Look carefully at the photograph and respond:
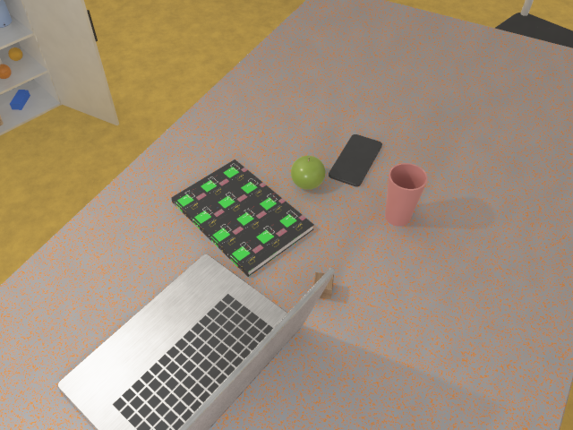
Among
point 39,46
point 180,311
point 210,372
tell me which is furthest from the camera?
point 39,46

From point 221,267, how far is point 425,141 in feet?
1.844

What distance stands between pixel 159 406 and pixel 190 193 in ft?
1.449

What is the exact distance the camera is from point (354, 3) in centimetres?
163.4

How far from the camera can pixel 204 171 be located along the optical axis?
1171 millimetres

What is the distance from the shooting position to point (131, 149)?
233.1cm

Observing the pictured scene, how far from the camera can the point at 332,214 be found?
1.096 meters

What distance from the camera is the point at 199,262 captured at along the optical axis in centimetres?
100.1

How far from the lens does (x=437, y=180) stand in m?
1.161

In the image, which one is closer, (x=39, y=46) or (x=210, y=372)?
(x=210, y=372)

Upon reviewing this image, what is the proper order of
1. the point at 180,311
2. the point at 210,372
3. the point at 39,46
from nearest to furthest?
1. the point at 210,372
2. the point at 180,311
3. the point at 39,46

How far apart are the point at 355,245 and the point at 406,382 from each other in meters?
0.275

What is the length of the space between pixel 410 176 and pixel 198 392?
0.551m

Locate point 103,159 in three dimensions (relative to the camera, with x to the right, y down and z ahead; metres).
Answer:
(-0.790, -0.242, 2.289)

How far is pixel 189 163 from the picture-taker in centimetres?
118.7

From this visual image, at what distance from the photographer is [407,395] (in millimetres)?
859

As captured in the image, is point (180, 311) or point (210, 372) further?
point (180, 311)

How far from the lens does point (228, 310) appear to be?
0.935 m

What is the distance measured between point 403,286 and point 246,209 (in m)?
0.334

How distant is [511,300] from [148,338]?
632 mm

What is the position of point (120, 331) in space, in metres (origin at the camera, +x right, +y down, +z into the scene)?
(-0.283, 0.198, 0.906)

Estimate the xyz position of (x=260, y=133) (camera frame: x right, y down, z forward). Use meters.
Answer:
(-0.062, -0.190, 1.254)
